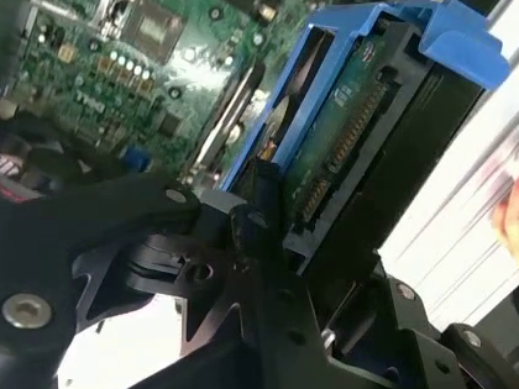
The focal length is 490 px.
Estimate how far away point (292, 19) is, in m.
0.388
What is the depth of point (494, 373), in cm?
10.6
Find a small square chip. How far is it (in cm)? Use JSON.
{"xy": [153, 30], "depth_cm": 39.6}
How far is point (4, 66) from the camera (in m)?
0.405
